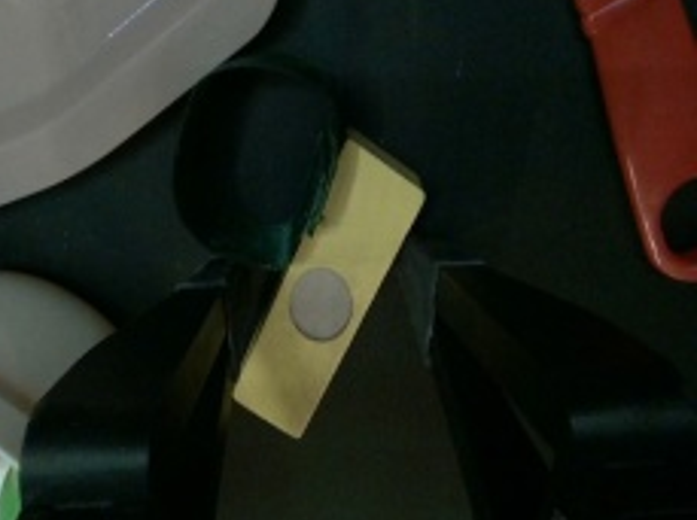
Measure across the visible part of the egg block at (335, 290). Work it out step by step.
Real size ≈ 2.4 cm
Edge pixels: (290, 268), (366, 306)
Size in the image = √((366 − 290)² + (306 − 268)²) = 85 px
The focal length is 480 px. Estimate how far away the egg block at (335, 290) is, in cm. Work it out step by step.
Distance = focal length × real size / size in the image = 480 × 2.4 / 85 = 13.6 cm
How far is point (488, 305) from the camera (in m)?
0.097
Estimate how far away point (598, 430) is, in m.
0.070
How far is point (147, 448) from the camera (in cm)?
6.9
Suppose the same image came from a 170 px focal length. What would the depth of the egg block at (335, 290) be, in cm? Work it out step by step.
Distance = focal length × real size / size in the image = 170 × 2.4 / 85 = 4.8 cm
